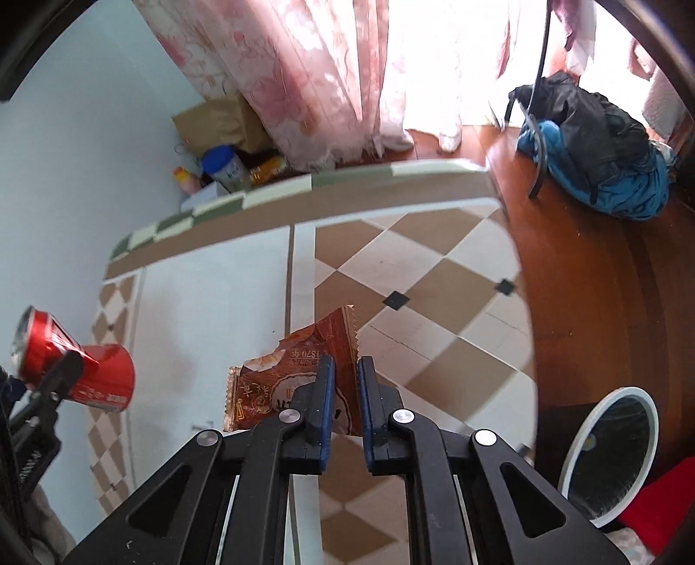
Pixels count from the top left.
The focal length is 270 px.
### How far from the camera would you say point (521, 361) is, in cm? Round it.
15cm

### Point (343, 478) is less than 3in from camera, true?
nope

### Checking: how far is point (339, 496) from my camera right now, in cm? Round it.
15cm

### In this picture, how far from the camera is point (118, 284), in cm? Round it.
29cm

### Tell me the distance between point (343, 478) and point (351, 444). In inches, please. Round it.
1in

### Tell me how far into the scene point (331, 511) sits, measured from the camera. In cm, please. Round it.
15cm

